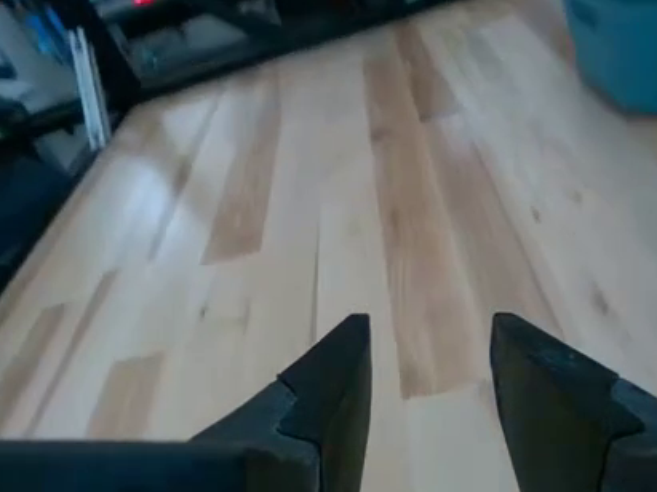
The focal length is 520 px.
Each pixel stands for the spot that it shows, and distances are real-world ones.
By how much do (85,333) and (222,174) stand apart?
0.597ft

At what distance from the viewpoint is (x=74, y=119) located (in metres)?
0.720

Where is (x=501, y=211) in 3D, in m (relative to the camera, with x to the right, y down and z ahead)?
(0.106, -0.021, 0.313)

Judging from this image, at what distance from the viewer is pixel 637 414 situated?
61mm

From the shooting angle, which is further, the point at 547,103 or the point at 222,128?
the point at 222,128

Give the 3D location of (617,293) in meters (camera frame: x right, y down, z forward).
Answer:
(0.139, 0.023, 0.238)

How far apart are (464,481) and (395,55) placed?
481 mm

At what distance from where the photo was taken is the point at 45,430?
0.307 metres

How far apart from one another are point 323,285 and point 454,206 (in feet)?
0.323

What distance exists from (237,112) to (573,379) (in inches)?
22.25

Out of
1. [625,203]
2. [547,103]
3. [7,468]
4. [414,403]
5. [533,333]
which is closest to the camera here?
[7,468]

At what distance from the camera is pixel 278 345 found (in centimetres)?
29.2

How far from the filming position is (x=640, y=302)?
0.754ft

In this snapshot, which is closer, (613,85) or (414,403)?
(414,403)

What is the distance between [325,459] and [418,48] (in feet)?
1.844

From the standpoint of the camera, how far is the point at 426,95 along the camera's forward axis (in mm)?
470

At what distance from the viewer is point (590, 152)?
326 millimetres

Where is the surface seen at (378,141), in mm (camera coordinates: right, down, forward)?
(42, -87, 434)

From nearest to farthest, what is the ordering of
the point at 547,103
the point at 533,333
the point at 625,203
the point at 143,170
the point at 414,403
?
the point at 533,333
the point at 414,403
the point at 625,203
the point at 547,103
the point at 143,170

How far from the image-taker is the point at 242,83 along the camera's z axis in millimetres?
664

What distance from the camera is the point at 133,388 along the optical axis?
12.11 inches

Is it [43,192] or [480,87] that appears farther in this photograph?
[43,192]

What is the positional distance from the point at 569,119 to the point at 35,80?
0.692 metres
